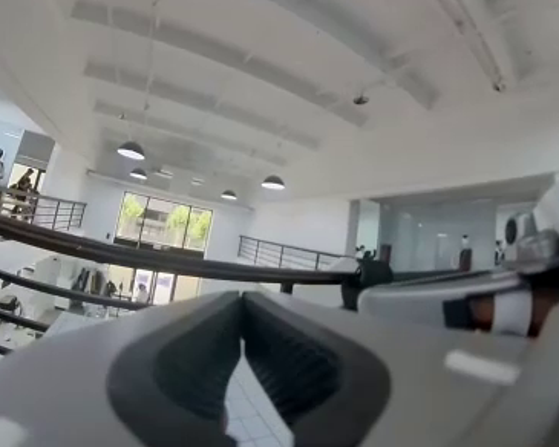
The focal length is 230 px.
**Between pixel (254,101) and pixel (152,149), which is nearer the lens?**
Between pixel (254,101) and pixel (152,149), the nearer to the camera turns out to be pixel (254,101).

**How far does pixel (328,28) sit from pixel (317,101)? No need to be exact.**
Measured point to point, pixel (317,101) and pixel (328,28) are 1.7 metres apart.

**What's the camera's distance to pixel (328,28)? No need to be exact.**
Pixel (328,28) has a depth from the camera of 2.1 metres.

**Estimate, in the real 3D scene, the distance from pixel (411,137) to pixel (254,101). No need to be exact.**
The Euclidean distance from pixel (411,137) to pixel (254,101) measures 3.2 metres.

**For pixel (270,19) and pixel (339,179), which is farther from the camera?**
Of pixel (270,19) and pixel (339,179), the one with the larger depth is pixel (339,179).

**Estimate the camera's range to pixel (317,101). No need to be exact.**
Looking through the camera, pixel (317,101) is about 3.8 metres away.

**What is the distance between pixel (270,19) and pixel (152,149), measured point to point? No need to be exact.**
Going straight from pixel (270,19) to pixel (152,149) covers 5.1 metres.

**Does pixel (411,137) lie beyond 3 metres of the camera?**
Yes.

